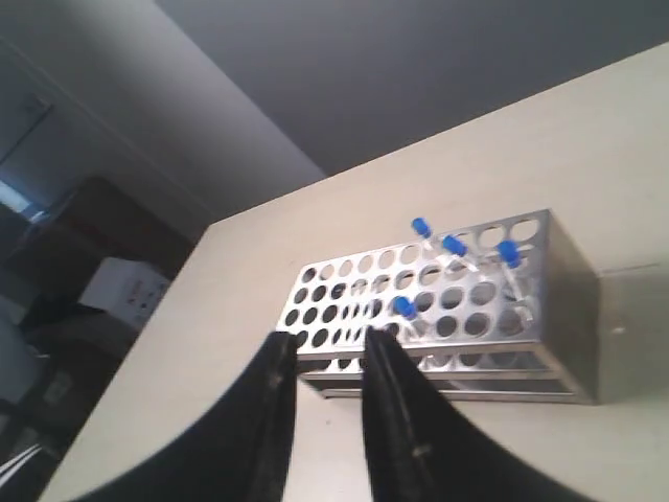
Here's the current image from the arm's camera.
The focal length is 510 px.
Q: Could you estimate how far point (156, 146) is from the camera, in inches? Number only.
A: 65.0
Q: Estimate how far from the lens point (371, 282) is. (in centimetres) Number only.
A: 45.8
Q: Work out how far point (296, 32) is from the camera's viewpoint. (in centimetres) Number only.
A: 105.6
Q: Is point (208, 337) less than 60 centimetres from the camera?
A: no
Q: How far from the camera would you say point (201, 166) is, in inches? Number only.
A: 64.4
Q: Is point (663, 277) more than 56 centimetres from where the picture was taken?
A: no
